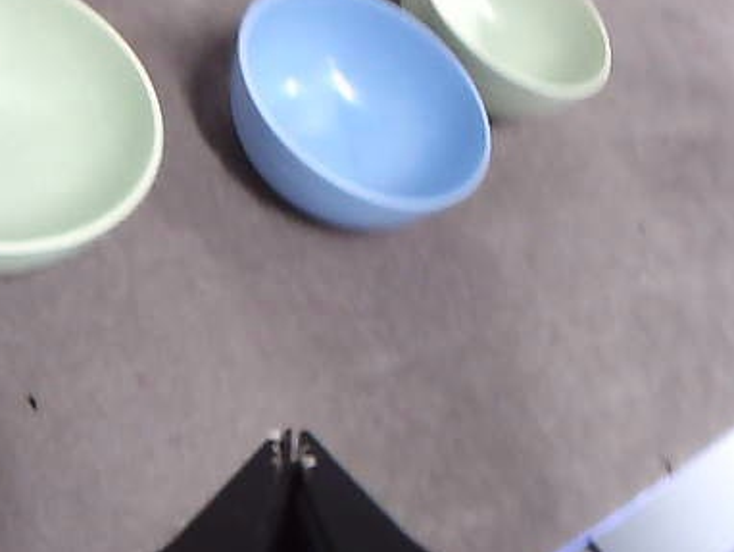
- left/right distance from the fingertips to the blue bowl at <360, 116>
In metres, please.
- From here, 0.04 metres right.
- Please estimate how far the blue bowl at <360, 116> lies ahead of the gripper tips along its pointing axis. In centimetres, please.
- About 36 centimetres along the axis.
